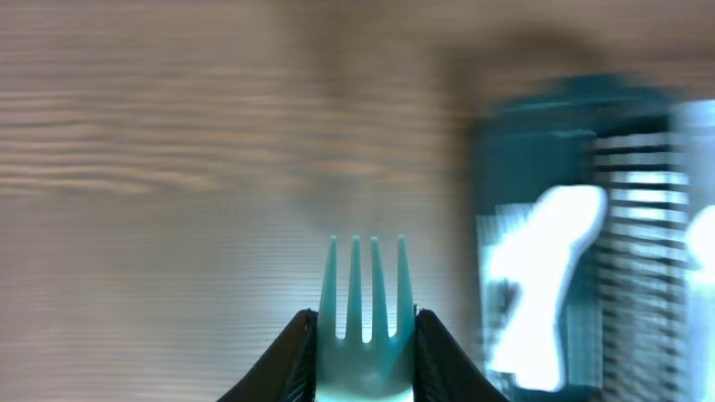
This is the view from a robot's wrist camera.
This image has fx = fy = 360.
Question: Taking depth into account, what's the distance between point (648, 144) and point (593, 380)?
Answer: approx 197 millimetres

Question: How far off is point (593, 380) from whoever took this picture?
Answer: I'd say 301 millimetres.

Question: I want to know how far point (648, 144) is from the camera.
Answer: 246 millimetres.

